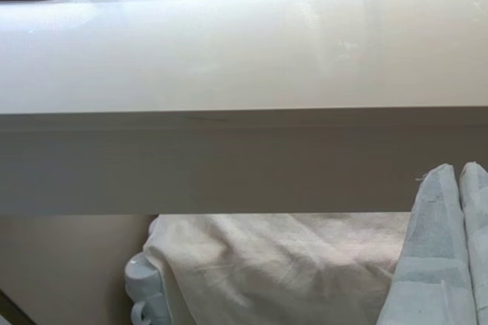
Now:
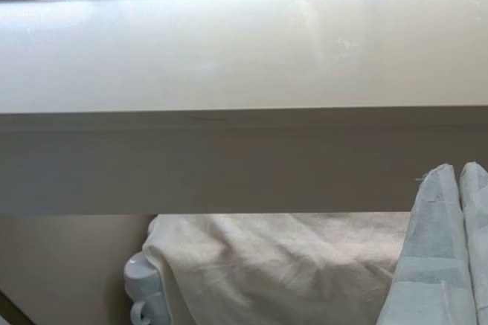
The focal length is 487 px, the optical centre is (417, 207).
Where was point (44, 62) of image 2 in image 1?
[46, 63]
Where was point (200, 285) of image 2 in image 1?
[200, 285]
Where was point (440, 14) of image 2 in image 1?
[441, 16]
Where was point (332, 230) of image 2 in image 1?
[333, 230]
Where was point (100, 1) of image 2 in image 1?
[103, 2]
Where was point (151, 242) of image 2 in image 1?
[152, 243]
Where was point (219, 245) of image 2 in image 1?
[220, 246]
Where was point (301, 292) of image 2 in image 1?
[301, 293]
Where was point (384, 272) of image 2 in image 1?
[384, 273]
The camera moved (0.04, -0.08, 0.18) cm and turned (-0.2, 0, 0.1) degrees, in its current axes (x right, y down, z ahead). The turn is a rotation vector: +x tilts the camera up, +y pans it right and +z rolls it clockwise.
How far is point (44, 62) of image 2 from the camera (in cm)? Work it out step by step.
In image 1: (46, 63)
Lens distortion: small
Corrected for the turn = (46, 63) rotated by (0.2, 0, -0.1) degrees = (45, 62)
Shift in x = 45 - 44 = 1 px, too small to triangulate
Estimated depth: about 39.0 cm
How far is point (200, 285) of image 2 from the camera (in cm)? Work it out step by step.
In image 1: (200, 285)
Lens distortion: small
Corrected for the turn = (200, 285) rotated by (0.2, 0, -0.1) degrees = (200, 284)
Shift in y = 284 - 285 = -1 px, too small to triangulate
Estimated depth: about 64.7 cm
